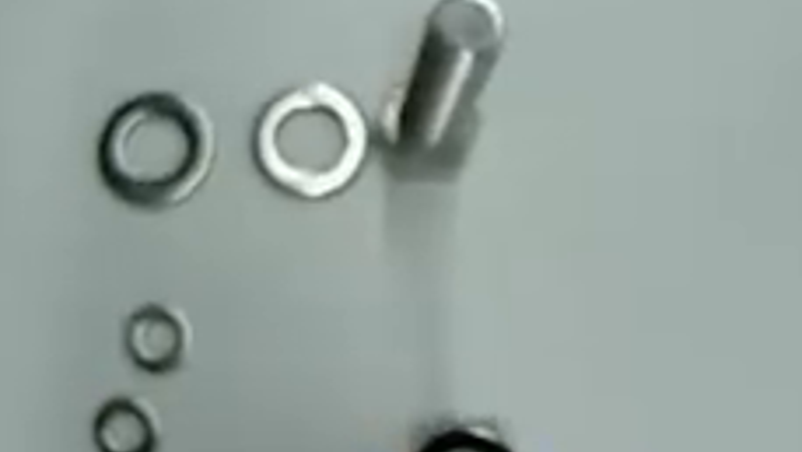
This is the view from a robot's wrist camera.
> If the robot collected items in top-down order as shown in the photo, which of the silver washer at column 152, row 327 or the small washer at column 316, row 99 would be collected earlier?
the small washer
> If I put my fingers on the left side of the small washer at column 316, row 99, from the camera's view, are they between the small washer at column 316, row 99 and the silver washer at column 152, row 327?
yes
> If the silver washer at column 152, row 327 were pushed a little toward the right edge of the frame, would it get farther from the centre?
no
